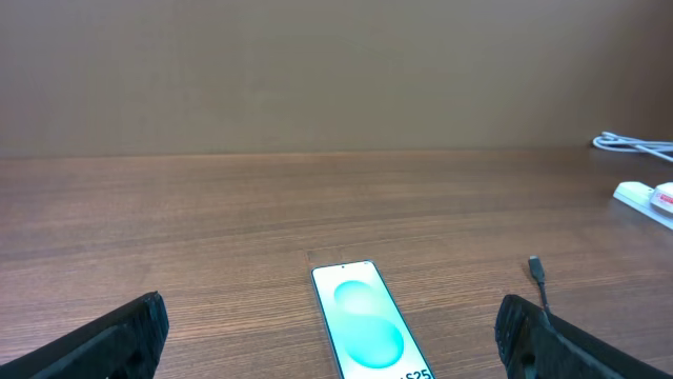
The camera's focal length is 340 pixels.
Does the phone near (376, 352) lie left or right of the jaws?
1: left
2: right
2
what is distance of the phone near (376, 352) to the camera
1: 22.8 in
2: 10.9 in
2
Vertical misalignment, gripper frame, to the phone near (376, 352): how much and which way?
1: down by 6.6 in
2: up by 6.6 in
1
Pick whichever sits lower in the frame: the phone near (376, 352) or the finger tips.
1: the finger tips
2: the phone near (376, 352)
2
